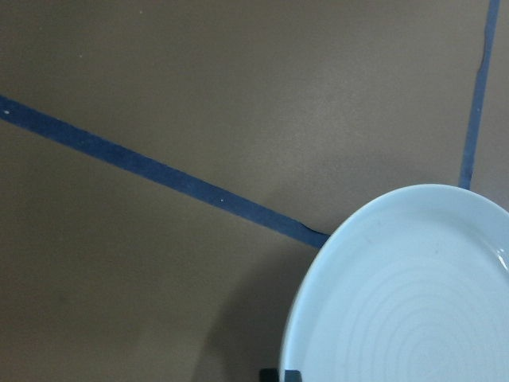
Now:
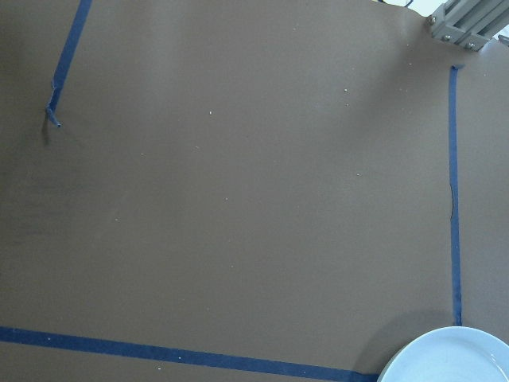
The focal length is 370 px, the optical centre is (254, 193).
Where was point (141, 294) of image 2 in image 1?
out of view
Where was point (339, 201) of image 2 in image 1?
out of view
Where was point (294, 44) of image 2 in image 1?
out of view
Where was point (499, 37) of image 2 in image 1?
out of view
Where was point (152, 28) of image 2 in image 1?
out of view
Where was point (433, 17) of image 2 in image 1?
out of view
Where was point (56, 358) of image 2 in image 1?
out of view
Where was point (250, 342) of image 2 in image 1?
[143, 131]
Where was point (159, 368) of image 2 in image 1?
out of view
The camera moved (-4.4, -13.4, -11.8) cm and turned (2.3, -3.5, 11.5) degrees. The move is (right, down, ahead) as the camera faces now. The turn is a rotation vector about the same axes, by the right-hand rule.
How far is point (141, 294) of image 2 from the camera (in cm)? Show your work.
In image 1: out of view, so can't triangulate
Depth by eye ≈ 29.3 cm
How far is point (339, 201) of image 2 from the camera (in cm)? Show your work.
In image 1: out of view, so can't triangulate
Depth by eye ≈ 35.4 cm
